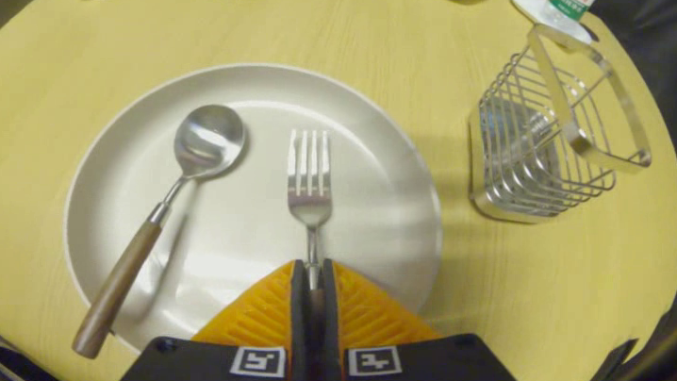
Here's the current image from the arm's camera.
From the lens, the plate at [387, 169] is about 19.1cm away.
Looking through the camera, the surface at [525, 316] is about 17.9cm away.
From the lens, the fork at [309, 188] is about 18.2cm away.
Relative to the camera, the surface at [156, 151] sits at a depth of 17.9cm.
Along the camera's viewing axis, the surface at [298, 140] is 19.6cm out.
The distance from the fork at [309, 188] to the surface at [351, 133] is 5.2cm.
The surface at [150, 314] has a depth from the camera of 14.1cm.
